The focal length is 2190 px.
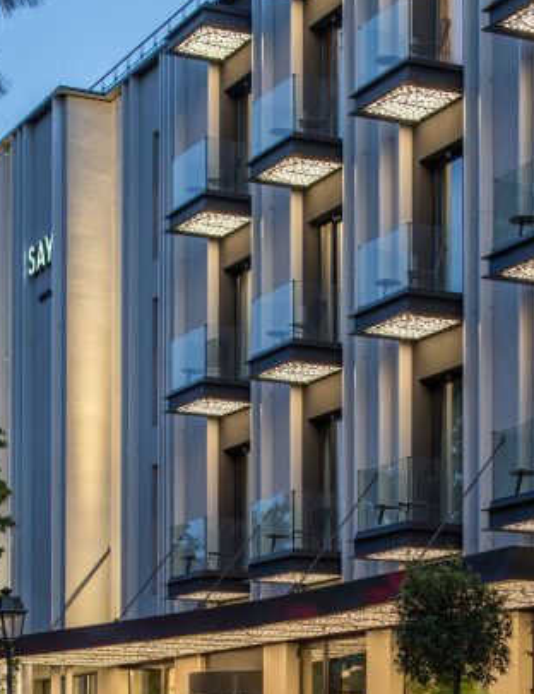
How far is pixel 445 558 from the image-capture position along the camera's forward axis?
119 feet

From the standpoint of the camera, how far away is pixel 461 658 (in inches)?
1221

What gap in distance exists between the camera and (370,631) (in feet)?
134

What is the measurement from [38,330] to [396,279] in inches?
945

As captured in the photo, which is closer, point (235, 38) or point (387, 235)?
point (387, 235)

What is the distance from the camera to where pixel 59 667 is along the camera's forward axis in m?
58.7

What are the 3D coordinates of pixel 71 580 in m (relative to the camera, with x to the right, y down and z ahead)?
(-5.04, 6.00, 56.65)

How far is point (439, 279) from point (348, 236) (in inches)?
147

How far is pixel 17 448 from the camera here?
62318mm

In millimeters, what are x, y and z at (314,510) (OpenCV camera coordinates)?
(911, 3160, 42609)

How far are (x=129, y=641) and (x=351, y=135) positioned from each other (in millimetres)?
12029

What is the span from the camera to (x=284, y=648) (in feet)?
147

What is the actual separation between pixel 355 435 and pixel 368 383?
39.5 inches

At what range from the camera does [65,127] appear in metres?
58.6

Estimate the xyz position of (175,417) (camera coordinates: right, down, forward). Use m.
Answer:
(-2.14, 1.66, 51.40)

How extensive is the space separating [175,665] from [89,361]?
10.0 meters

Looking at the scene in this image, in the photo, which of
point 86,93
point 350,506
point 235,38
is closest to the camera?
point 350,506

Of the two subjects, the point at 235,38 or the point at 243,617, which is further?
the point at 235,38

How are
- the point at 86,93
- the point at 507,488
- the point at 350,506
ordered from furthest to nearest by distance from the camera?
the point at 86,93
the point at 350,506
the point at 507,488

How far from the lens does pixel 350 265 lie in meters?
42.2

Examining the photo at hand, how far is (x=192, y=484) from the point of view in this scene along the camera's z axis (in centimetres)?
5061

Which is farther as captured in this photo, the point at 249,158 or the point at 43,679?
the point at 43,679

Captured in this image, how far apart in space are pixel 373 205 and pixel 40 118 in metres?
22.5
